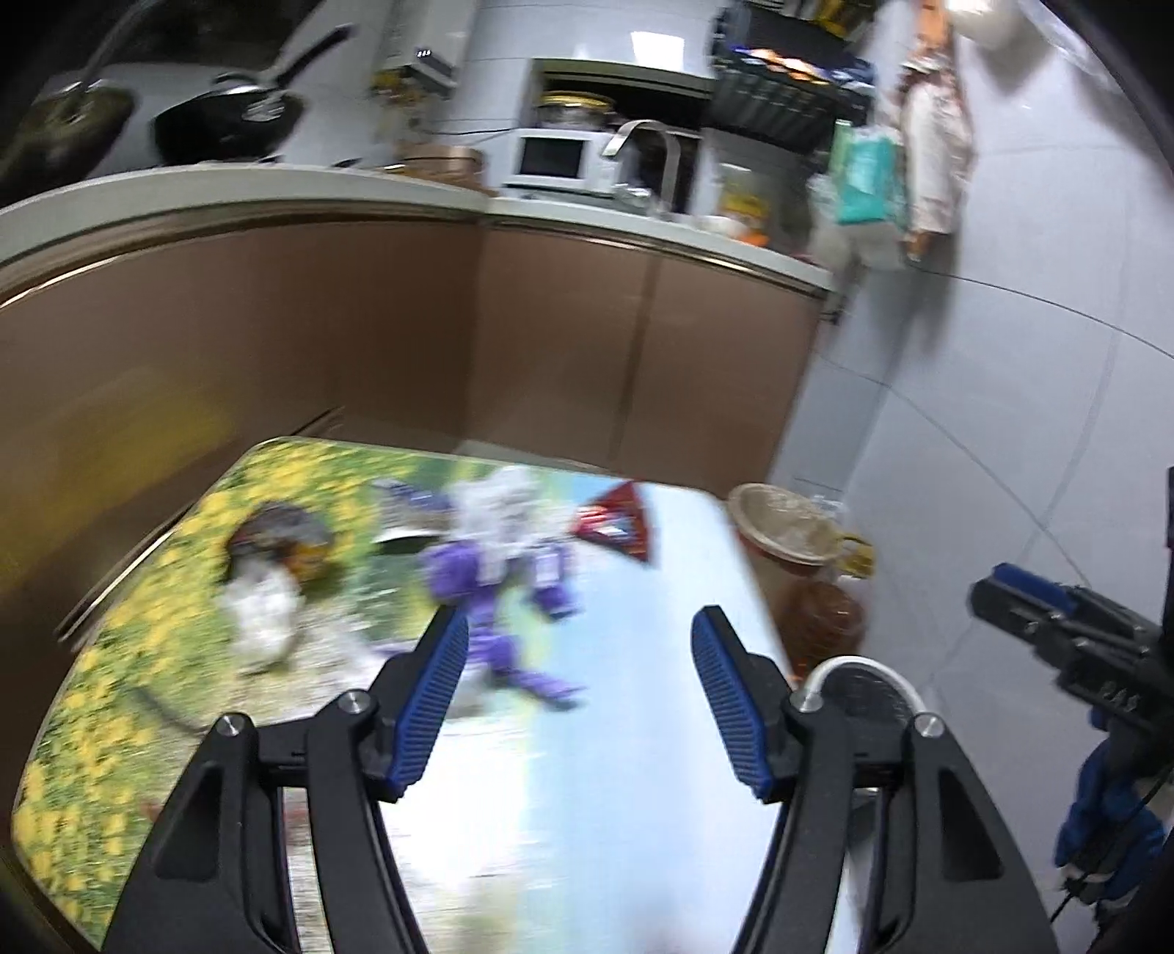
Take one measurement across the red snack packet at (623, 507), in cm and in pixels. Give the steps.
Actual span ≈ 6.6 cm
Opposite edges: (609, 549), (633, 482)
Apparent span = √((633 - 609)² + (549 - 482)²) = 71 px
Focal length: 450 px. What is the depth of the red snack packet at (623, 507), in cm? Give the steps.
Depth = focal length × actual span / apparent span = 450 × 6.6 / 71 = 41.8 cm
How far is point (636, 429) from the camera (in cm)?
122.5
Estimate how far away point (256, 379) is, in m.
0.457
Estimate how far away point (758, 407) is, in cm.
112.8
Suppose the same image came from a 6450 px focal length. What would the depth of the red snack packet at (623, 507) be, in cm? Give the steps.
Depth = focal length × actual span / apparent span = 6450 × 6.6 / 71 = 599.6 cm
